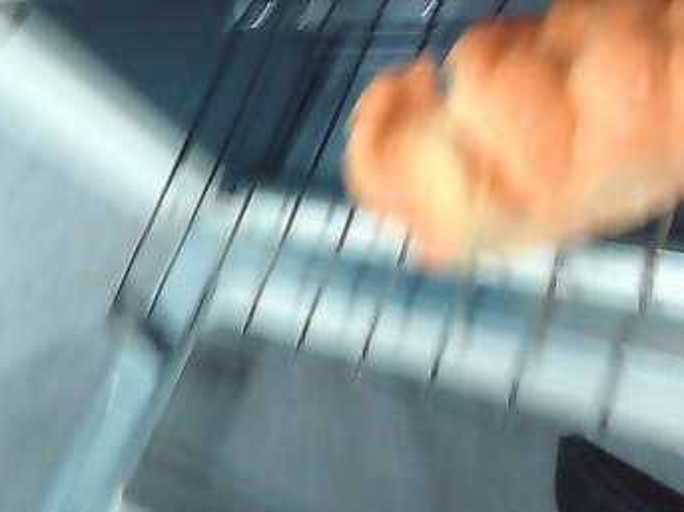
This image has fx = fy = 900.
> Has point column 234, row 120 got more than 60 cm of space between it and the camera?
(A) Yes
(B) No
B
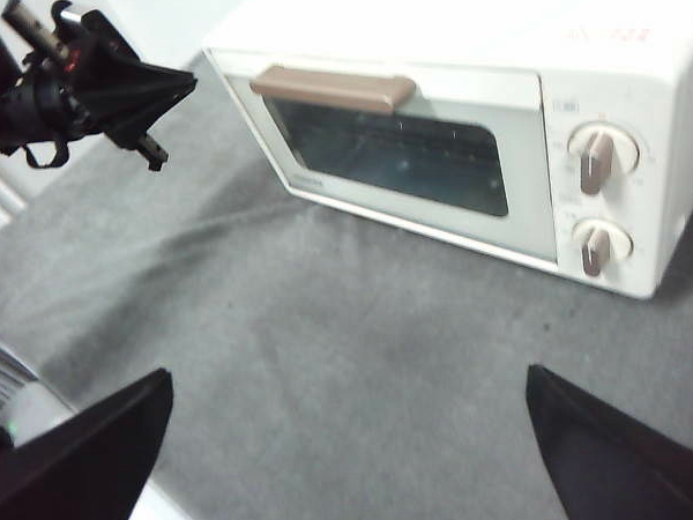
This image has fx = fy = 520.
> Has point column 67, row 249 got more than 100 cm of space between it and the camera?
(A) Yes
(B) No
B
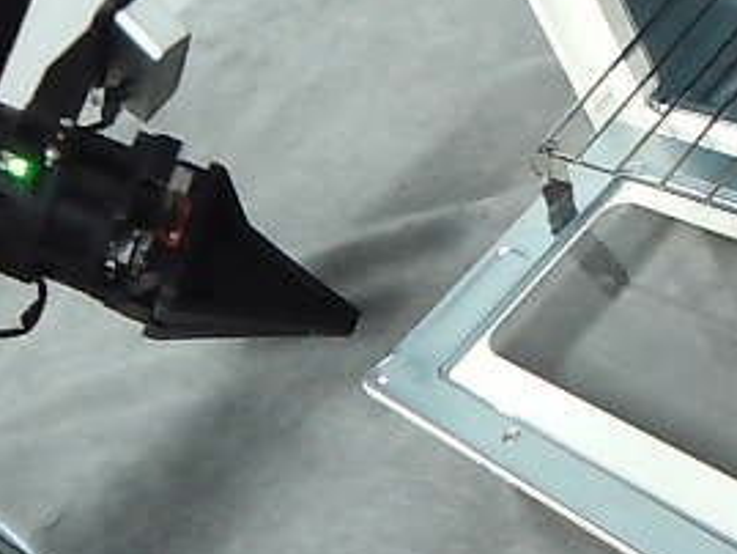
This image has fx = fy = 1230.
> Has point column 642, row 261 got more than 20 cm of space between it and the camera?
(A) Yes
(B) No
A
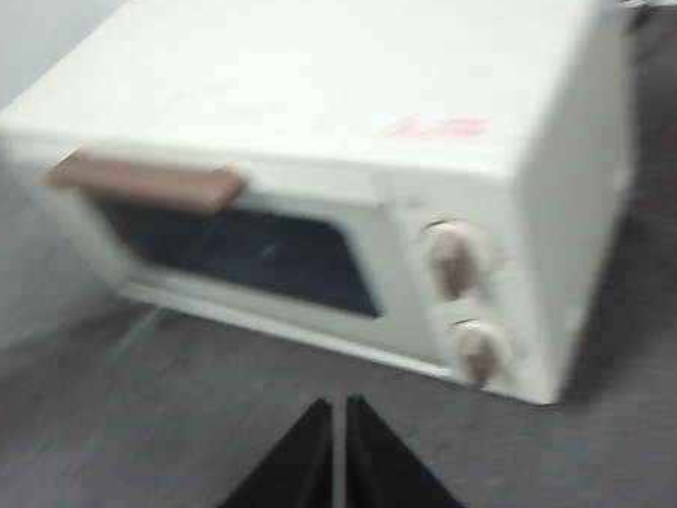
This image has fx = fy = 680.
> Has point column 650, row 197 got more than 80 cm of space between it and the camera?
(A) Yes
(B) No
B
